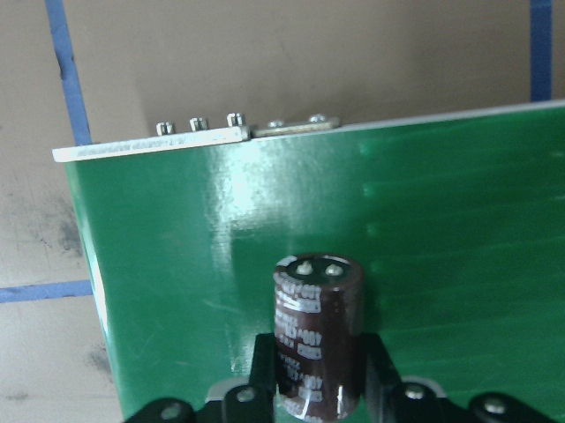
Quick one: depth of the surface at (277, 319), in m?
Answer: 0.143m
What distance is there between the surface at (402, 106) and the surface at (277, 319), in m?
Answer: 0.129m
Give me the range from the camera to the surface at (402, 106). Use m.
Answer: 0.209m
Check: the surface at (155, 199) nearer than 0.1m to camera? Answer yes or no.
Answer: No
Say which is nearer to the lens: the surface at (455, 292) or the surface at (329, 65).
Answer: The surface at (455, 292)
